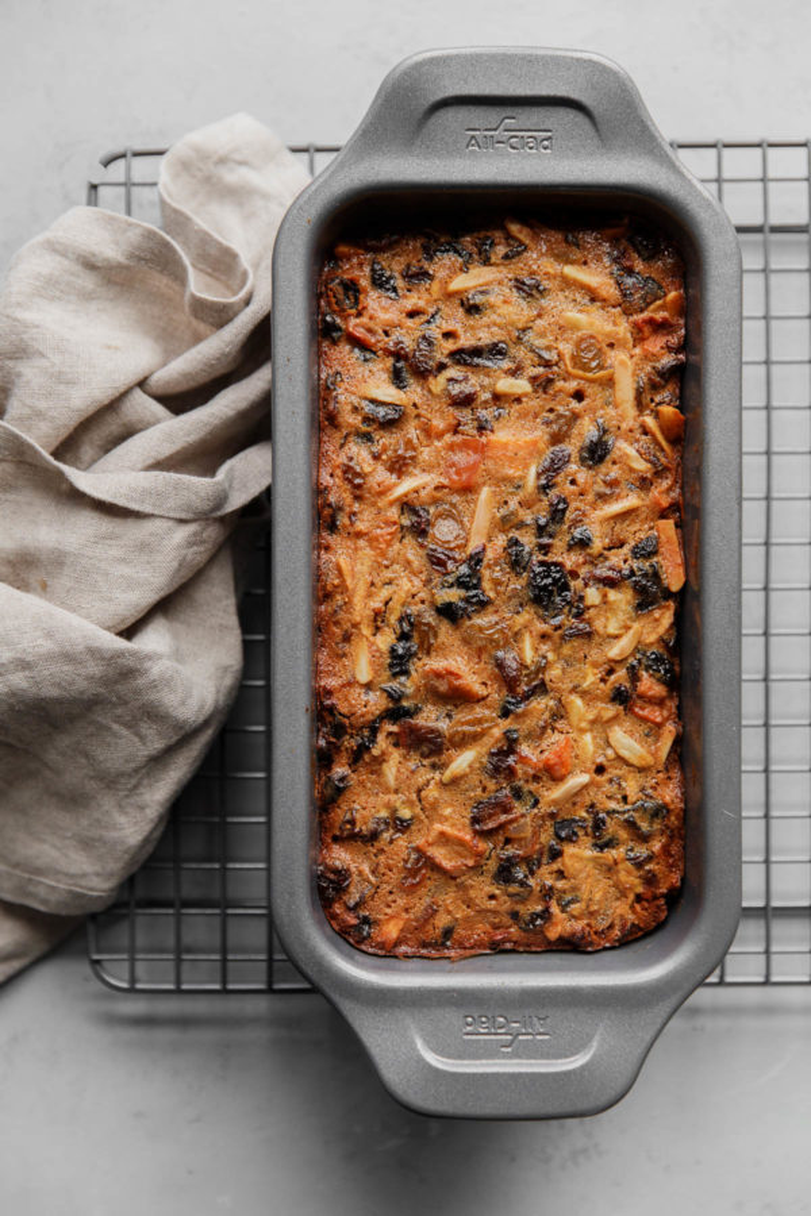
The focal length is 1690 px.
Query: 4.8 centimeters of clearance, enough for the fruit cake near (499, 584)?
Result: Nope.
